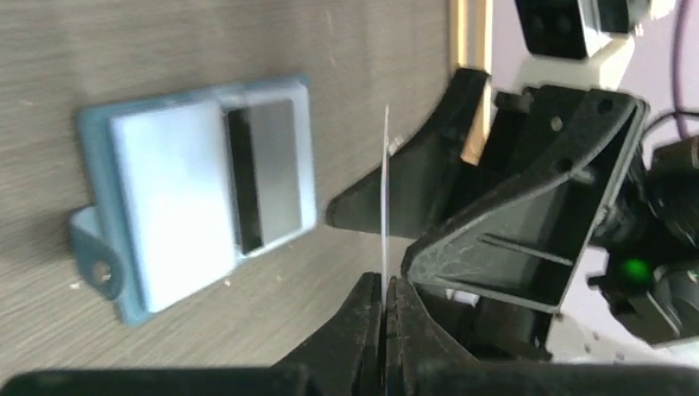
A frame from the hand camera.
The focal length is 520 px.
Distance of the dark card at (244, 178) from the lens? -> 29.6 cm.
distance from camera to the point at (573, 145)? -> 21.0 cm.
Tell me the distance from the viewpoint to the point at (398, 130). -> 48.1 cm.
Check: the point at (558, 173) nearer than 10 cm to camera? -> No.
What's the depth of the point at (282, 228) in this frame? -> 33.0 cm.
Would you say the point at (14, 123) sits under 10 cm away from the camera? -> No.
